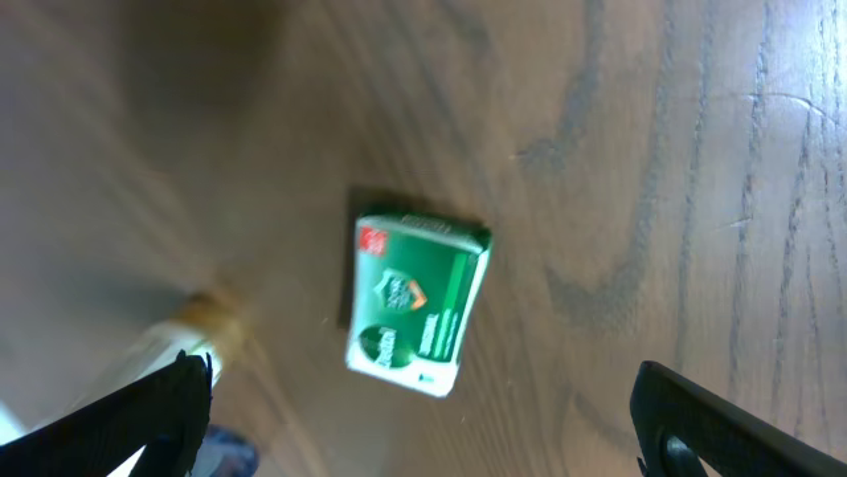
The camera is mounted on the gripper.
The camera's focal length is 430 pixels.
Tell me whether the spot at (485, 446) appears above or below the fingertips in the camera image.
below

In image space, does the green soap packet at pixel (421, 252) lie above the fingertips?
yes

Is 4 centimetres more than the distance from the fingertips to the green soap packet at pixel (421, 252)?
no

